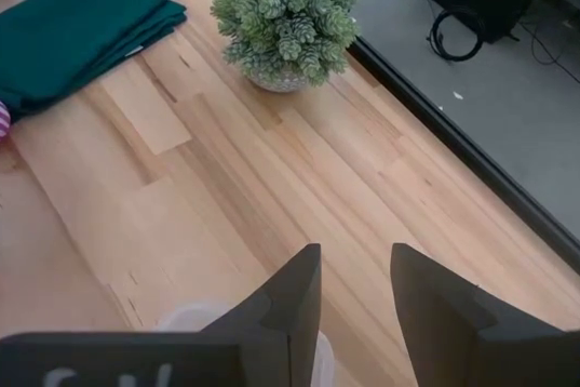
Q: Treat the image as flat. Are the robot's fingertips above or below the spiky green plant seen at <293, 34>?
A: Below
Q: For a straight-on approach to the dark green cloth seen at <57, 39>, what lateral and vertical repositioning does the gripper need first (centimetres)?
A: Left by 29.9 centimetres, up by 8.1 centimetres
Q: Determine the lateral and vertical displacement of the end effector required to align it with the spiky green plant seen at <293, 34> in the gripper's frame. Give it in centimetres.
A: Left by 4.3 centimetres, up by 8.1 centimetres
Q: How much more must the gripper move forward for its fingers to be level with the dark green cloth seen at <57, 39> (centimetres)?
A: Around 30.8 centimetres
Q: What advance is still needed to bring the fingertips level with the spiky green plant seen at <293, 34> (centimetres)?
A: Around 25.8 centimetres
